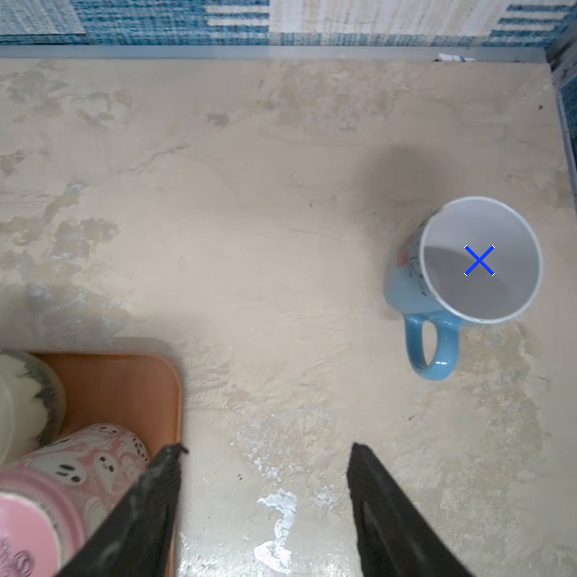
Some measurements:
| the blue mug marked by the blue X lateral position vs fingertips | 17.4 centimeters right |
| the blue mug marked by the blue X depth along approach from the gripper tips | 17.6 centimeters |
